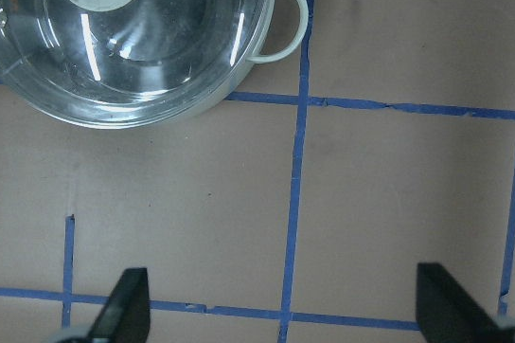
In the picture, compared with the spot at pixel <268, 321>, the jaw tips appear higher.
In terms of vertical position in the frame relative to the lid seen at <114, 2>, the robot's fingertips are further down.
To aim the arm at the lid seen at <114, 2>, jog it 10 cm left and 12 cm up.
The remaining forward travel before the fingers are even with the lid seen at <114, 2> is 16 cm.
